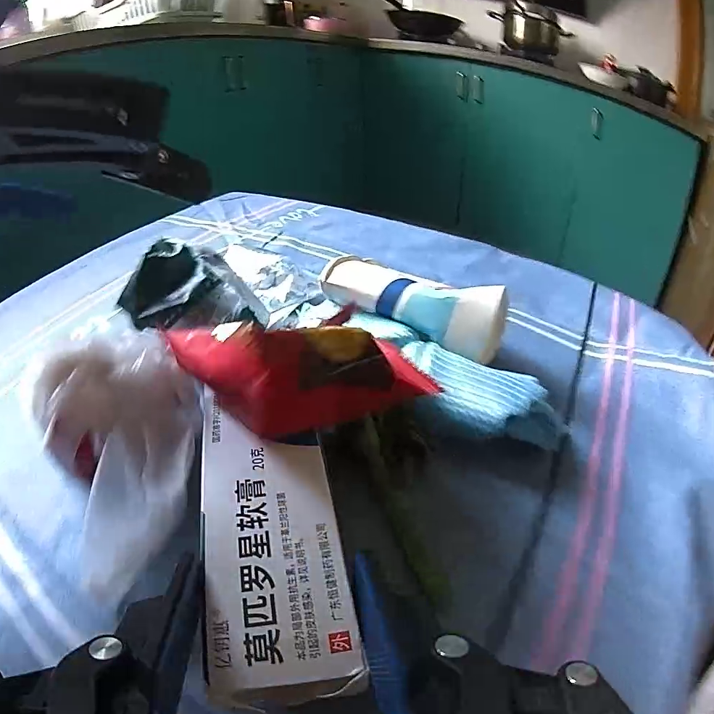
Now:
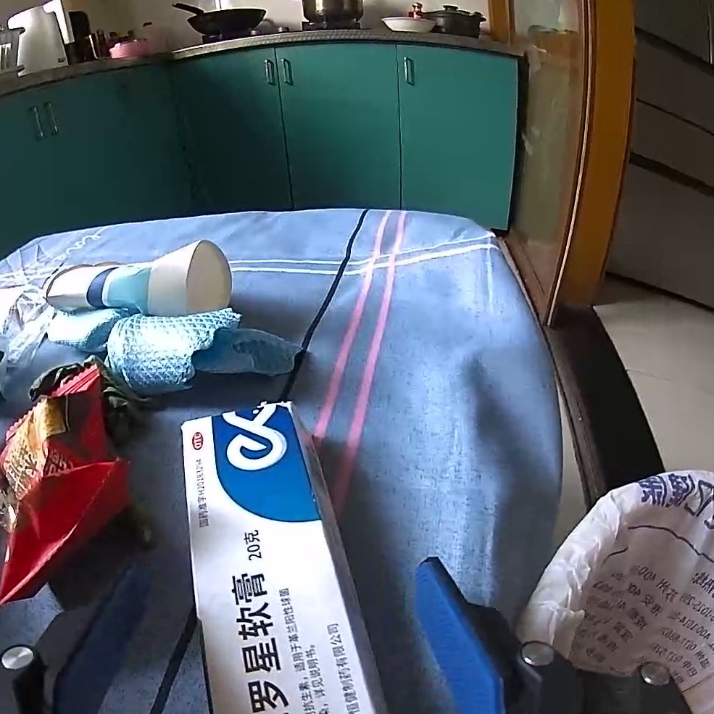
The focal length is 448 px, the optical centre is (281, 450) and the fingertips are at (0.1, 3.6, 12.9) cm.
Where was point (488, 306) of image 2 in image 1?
[708, 437]
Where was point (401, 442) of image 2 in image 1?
[640, 554]
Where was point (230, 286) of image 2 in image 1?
[500, 336]
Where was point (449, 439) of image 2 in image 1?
[674, 562]
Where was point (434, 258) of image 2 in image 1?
[667, 369]
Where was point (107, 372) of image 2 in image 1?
[412, 403]
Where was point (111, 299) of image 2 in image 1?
[405, 314]
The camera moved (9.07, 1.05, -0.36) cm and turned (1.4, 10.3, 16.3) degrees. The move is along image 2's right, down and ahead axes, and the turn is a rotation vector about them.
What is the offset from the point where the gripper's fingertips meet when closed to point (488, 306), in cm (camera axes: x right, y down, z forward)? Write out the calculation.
In image 1: (708, 437)
Lens distortion: too large to triangulate
Depth by eye ≈ 21.6 cm
Right of the camera ≈ 11.3 cm
Down from the camera ≈ -7.9 cm
Offset = (right, down, depth) − fingertips = (11.3, -7.9, 21.6) − (0.1, 3.6, 12.9) = (11.2, -11.5, 8.7) cm
If I closed now, would that point be between the fingertips? no
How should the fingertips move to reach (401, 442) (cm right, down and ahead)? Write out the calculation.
In image 1: (640, 554)
Lens distortion: too large to triangulate
Depth by eye ≈ 17.8 cm
Right of the camera = (x − centre x) × depth / focal length = (401 − 281) × 17.8 / 448 = 4.8 cm
Down from the camera = (y − centre y) × depth / focal length = (442 − 450) × 17.8 / 448 = -0.3 cm
Offset = (right, down, depth) − fingertips = (4.8, -0.3, 17.8) − (0.1, 3.6, 12.9) = (4.7, -3.9, 4.9) cm
If I closed now, would that point be between the fingertips? no
